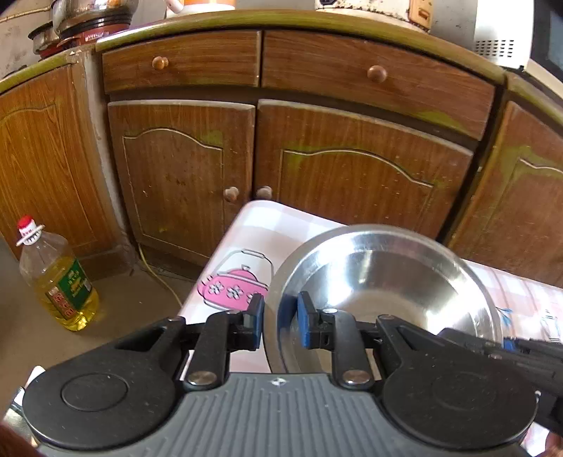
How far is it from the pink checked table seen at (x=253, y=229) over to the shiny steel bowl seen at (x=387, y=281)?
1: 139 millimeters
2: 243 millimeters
1
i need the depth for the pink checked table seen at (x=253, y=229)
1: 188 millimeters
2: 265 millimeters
2
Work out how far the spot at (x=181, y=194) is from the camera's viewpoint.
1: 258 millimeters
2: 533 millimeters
2
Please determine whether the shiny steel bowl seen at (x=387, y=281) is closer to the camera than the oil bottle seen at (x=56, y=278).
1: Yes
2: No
1
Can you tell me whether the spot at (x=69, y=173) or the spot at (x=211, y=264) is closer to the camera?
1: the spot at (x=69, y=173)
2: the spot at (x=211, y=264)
2
